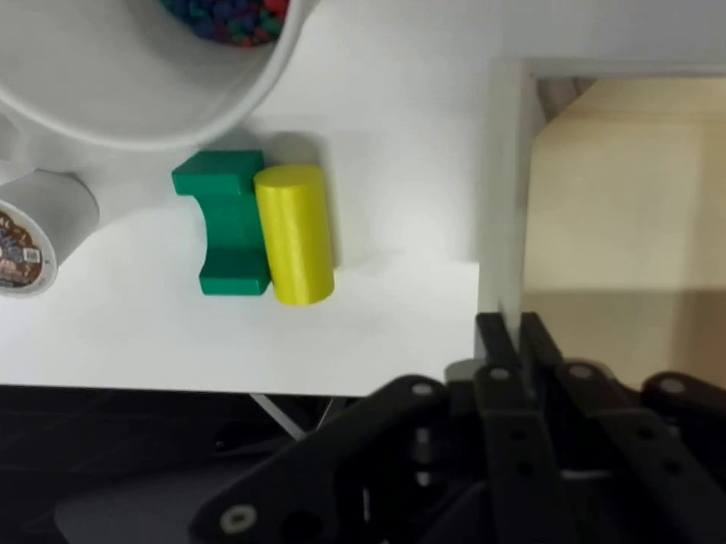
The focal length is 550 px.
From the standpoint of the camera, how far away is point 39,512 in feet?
5.53

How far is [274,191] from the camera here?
0.23 meters

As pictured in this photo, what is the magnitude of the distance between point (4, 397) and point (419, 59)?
1553mm

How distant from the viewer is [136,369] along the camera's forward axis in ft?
1.11

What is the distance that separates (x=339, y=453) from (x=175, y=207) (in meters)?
0.20

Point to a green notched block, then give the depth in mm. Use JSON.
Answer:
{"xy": [228, 227], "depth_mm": 258}

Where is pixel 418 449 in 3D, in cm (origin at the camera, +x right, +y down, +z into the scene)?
(1.2, 3.8, 11.8)

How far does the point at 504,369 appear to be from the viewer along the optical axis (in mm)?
127

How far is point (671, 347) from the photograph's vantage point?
23.8 centimetres

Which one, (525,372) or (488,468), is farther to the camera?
(525,372)

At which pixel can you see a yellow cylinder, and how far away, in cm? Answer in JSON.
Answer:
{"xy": [294, 234], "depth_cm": 24.1}

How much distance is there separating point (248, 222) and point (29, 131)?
0.335ft

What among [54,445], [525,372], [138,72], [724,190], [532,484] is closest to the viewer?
[532,484]

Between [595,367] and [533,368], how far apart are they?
0.053 feet

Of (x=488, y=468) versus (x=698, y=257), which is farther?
(x=698, y=257)

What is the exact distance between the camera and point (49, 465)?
61.29 inches

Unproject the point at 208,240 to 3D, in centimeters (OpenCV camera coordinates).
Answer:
(-7.1, -1.4, 26.4)

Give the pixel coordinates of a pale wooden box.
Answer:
(509, 189)

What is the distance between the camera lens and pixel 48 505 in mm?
1656

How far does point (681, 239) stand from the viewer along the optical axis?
0.22 meters
